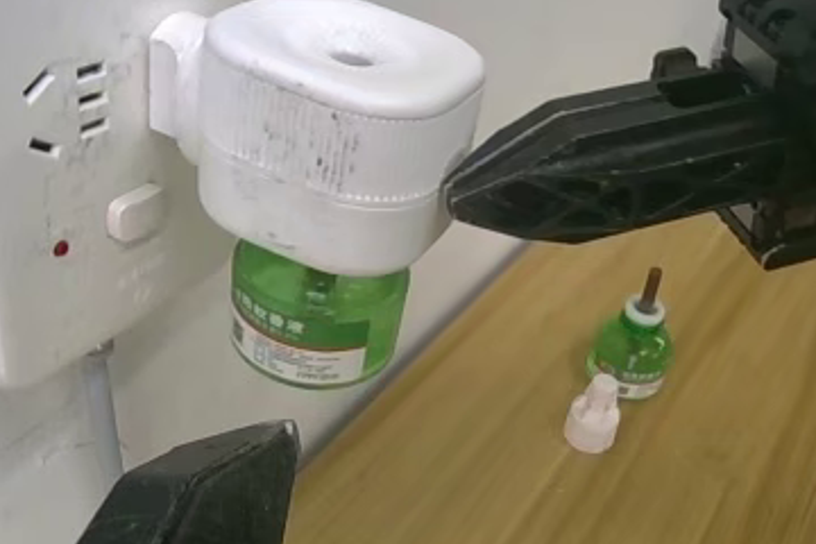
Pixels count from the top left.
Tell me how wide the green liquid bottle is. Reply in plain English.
Edge to edge, the green liquid bottle spans 4.1 cm.
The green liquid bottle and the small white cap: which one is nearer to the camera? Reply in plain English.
Of the two, the green liquid bottle and the small white cap, the one nearest the camera is the green liquid bottle.
